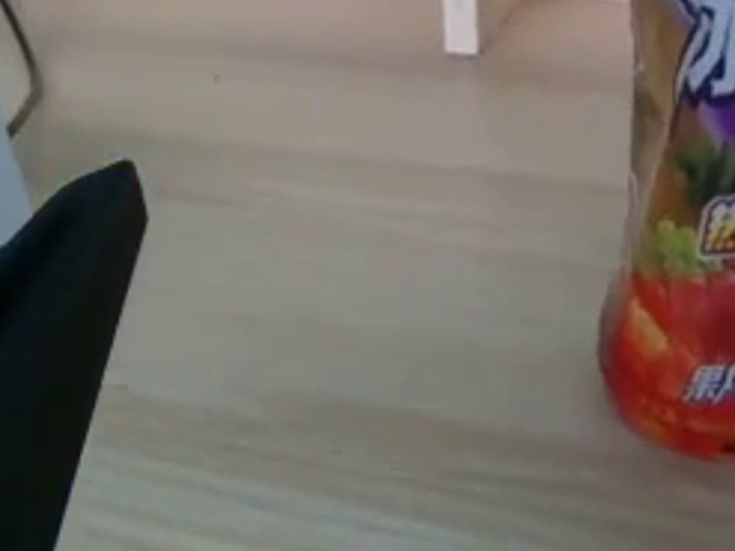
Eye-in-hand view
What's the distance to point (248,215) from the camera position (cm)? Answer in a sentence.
From where the picture was taken, point (248,215) is about 37.9 centimetres away.
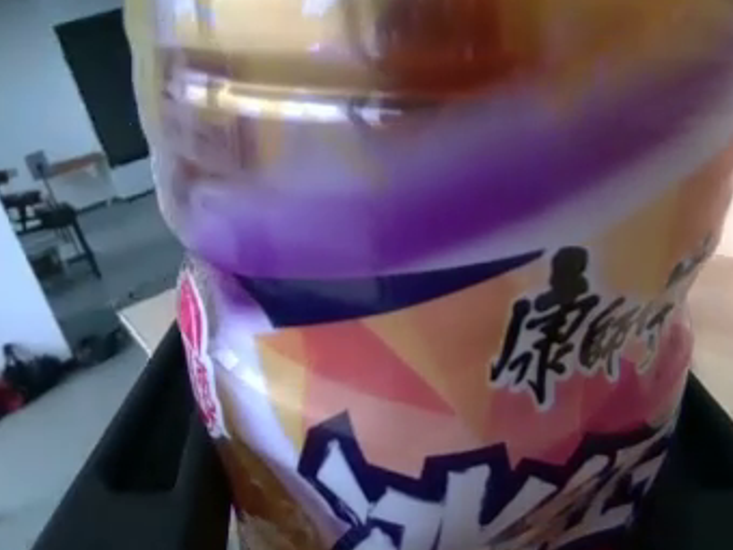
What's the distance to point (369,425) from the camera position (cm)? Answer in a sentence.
From where the picture was taken, point (369,425) is about 6.8 centimetres away.
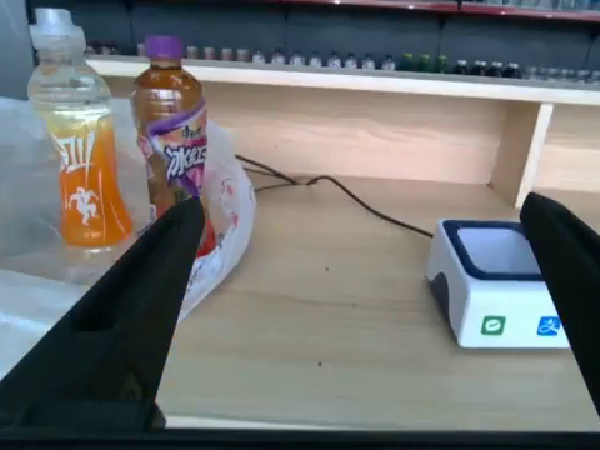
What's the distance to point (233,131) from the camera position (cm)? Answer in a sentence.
From where the picture was taken, point (233,131) is about 69.3 centimetres away.
